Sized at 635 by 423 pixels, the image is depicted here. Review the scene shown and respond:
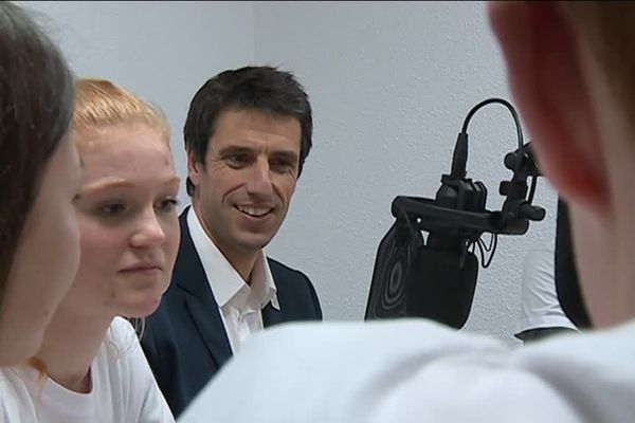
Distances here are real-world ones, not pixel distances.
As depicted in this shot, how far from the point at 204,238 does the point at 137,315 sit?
439 mm

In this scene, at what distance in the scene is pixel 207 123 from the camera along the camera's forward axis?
138 cm

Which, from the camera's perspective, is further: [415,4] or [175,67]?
[175,67]

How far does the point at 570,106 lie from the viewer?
0.22m

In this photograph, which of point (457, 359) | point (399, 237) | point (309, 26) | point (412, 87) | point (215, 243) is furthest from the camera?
point (309, 26)

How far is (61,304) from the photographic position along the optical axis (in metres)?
0.80

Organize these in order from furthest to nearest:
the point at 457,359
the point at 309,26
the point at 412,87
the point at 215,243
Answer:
1. the point at 309,26
2. the point at 412,87
3. the point at 215,243
4. the point at 457,359

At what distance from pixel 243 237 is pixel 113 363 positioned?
0.45 metres

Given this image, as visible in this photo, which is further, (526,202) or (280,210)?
(280,210)

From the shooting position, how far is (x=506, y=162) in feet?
2.72

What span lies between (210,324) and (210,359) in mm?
88

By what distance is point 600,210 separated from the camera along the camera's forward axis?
22 centimetres

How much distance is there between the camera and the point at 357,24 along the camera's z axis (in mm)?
1879

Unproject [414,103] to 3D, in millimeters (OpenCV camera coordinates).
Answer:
(181, -202, 1585)

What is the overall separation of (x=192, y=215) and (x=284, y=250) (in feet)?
1.67

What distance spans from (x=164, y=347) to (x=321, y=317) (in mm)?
343

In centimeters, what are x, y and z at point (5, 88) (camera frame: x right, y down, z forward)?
(-20, -8, 55)

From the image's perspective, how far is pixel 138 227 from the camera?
2.79ft

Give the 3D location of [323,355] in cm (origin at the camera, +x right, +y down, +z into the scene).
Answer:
(0, 4, 21)

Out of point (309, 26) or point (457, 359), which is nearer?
point (457, 359)

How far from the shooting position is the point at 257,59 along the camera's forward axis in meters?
2.12

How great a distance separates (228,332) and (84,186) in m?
0.43

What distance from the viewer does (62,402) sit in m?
0.80
